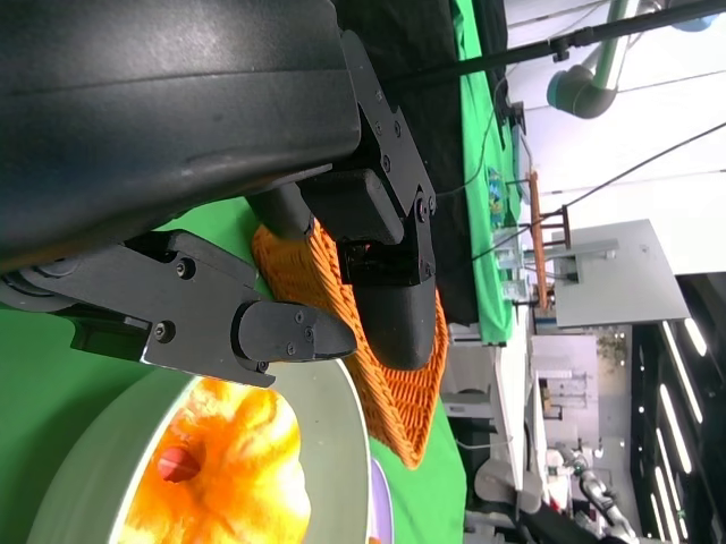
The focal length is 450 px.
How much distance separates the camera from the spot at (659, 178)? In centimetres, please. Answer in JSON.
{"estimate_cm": 197.8}
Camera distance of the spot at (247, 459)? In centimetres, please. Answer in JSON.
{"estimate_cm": 19.7}
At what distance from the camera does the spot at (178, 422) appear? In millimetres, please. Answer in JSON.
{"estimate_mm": 193}
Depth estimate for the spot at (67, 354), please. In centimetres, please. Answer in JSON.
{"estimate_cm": 21.8}
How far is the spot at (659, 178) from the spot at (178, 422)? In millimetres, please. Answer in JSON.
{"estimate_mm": 2313}
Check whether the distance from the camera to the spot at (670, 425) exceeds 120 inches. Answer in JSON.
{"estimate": true}
